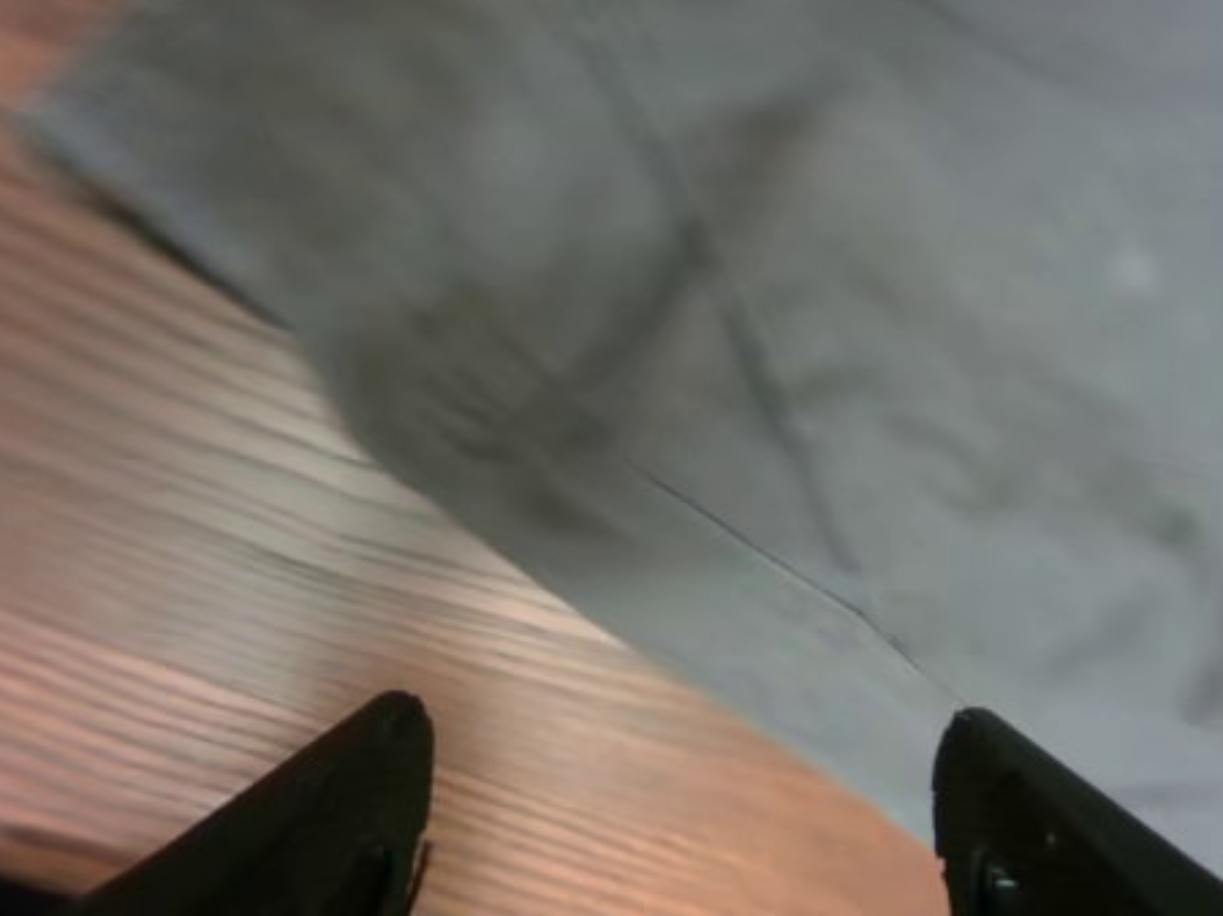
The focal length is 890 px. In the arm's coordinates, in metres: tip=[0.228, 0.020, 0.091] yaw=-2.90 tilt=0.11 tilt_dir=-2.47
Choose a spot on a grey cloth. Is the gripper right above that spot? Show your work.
Grey cloth: at (914, 289)
Where the gripper would land: (643, 429)
Offset right in the image: about 0.052 m
Offset up in the image: about 0.026 m
Image right, in the arm's axes = (cos(yaw), sin(yaw)) = (cos(-2.90), sin(-2.90)) = (-0.971, -0.239)
Image up, in the arm's axes = (-sin(yaw), cos(yaw)) = (0.239, -0.971)
Move = offset right * image right + offset up * image up = 0.052 * (-0.971, -0.239) + 0.026 * (0.239, -0.971) = (-0.044, -0.038) m
Goal = tip + move = (0.228, 0.020) + (-0.044, -0.038) = (0.184, -0.018) m
Distance to move = sqrt((-0.044)^2 + (-0.038)^2) = 0.058 m
Lined up (within 0.02 m)? 0.058 >= 0.02, so no
